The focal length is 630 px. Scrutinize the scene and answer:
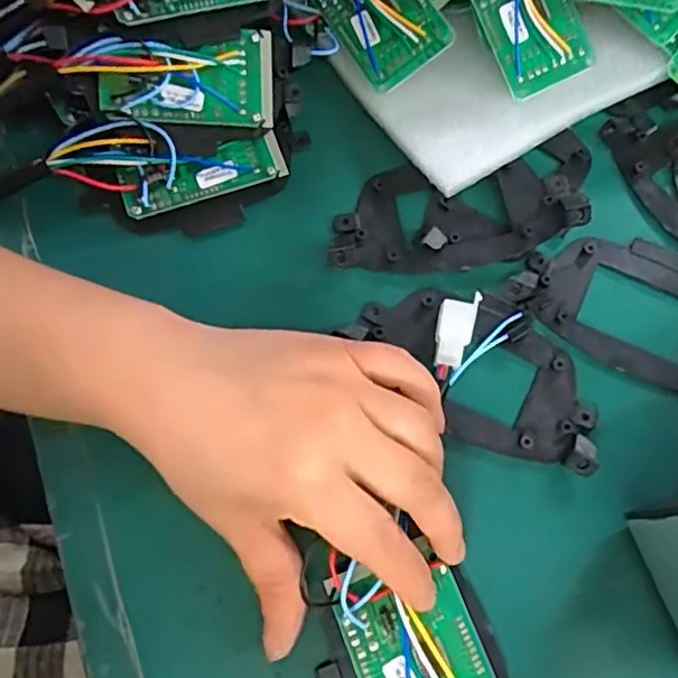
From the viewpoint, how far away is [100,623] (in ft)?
0.881

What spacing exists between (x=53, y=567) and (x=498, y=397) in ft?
0.932

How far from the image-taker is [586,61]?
1.024 ft

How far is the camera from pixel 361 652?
0.255 m

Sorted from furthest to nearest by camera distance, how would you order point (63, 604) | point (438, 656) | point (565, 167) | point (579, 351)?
point (63, 604) > point (565, 167) > point (579, 351) > point (438, 656)

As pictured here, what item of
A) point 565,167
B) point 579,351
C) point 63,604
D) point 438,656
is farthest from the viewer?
point 63,604

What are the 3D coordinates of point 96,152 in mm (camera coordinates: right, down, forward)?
(-118, -92, 316)

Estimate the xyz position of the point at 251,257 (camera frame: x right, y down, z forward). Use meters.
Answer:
(-0.043, -0.041, 0.315)

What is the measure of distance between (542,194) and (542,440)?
12.3cm

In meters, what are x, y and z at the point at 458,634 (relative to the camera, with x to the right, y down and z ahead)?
(0.049, 0.119, 0.256)

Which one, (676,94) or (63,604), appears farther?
(63,604)

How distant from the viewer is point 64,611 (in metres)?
0.378

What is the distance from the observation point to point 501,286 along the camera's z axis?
300mm

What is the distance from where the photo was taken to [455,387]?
288 mm

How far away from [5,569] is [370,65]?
33.0cm

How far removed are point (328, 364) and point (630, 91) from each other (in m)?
0.219

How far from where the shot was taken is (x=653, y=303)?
0.302 metres

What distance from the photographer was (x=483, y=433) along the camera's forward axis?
283 millimetres

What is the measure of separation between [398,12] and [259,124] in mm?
95

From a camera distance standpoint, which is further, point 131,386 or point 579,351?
point 579,351

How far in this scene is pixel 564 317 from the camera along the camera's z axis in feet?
0.973

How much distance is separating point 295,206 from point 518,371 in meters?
0.138

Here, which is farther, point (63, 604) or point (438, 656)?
point (63, 604)
